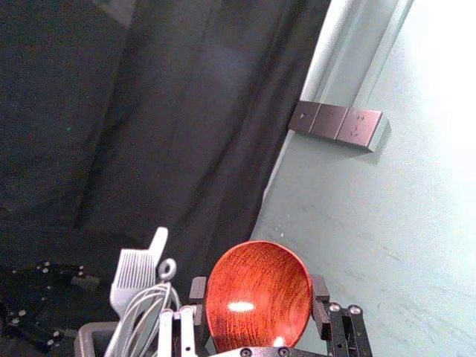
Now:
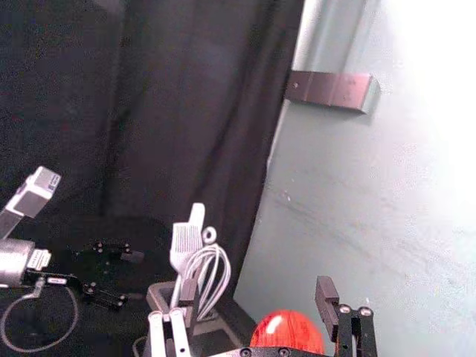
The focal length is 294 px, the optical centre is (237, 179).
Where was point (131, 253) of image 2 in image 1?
[84, 278]
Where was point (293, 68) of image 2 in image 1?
[301, 98]
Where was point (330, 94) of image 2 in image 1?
[337, 128]
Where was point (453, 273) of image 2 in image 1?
[463, 347]
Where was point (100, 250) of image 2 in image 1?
[44, 270]
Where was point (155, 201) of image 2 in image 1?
[138, 219]
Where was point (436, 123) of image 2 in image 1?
[449, 170]
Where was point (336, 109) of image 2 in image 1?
[342, 145]
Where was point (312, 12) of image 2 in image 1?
[326, 44]
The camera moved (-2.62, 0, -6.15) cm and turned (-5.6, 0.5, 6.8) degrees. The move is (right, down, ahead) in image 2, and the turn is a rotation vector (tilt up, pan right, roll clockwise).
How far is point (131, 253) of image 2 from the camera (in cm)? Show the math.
Match in image 1: (84, 278)
Lens distortion: small
Corrected for the turn = (84, 278) rotated by (5.6, -0.5, -6.8) degrees = (96, 264)
Disparity in x = 96 - 131 = -35 px
Pixels from centre = 96 - 237 = -141 px
Depth = (focal length * move right - pixels from centre * move ahead) / disparity = (294 * (-2.62) - (-141) * (-6.15)) / (-35) = (-770.28 - 867.15) / (-35) = -1637.43 / (-35) = 46.8 cm
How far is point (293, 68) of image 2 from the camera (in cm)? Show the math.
Match in image 1: (301, 98)
Lens distortion: small
Corrected for the turn = (301, 98) rotated by (5.6, -0.5, -6.8) degrees = (288, 59)
Disparity in y = 59 - 68 = -9 px, too small to triangulate
Estimated depth ≈ 90.6 cm
